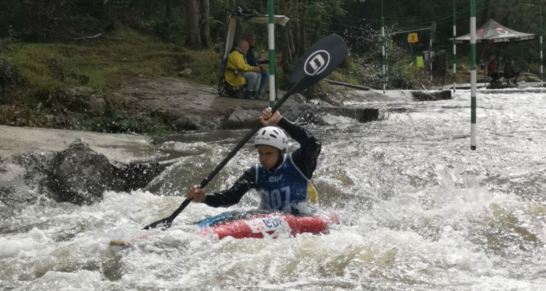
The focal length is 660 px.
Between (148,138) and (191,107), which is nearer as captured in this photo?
(148,138)

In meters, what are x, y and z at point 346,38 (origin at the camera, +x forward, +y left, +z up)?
(29.53, -3.30, 4.77)

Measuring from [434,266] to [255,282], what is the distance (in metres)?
1.09

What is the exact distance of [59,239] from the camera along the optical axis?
4.80 m

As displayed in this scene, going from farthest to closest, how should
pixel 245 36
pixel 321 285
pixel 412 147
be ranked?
1. pixel 245 36
2. pixel 412 147
3. pixel 321 285

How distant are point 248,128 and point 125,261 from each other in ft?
20.6

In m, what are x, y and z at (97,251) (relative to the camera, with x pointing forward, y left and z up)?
(4.32, 1.15, -0.69)

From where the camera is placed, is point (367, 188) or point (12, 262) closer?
point (12, 262)

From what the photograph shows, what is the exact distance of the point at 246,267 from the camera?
3.96 metres

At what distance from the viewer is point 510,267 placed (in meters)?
3.93

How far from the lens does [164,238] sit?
14.6 ft

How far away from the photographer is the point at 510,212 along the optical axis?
17.3ft

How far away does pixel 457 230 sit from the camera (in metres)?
4.85

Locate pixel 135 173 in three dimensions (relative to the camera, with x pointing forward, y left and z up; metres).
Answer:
(6.65, 1.38, -0.29)

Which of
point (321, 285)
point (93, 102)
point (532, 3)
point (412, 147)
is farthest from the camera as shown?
point (532, 3)

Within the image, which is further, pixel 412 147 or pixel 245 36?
pixel 245 36

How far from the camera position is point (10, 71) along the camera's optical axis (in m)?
10.2

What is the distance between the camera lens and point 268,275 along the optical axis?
12.5ft

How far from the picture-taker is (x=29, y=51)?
12.6 m

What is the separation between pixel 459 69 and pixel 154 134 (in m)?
23.2

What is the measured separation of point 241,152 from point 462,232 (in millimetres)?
3300

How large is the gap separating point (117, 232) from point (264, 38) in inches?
710

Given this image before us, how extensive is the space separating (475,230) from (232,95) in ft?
24.3
